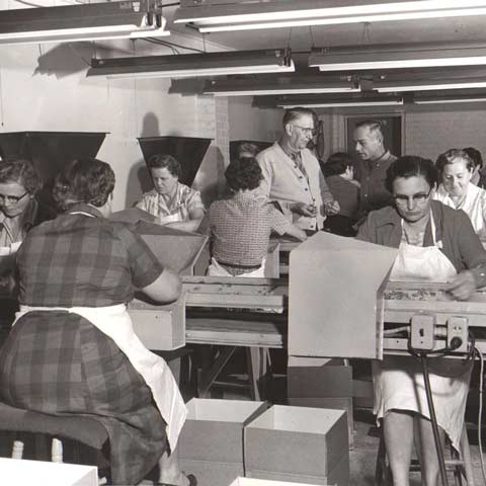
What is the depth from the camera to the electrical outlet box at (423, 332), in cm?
247.7
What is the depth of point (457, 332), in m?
2.441
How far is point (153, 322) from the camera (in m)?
2.734
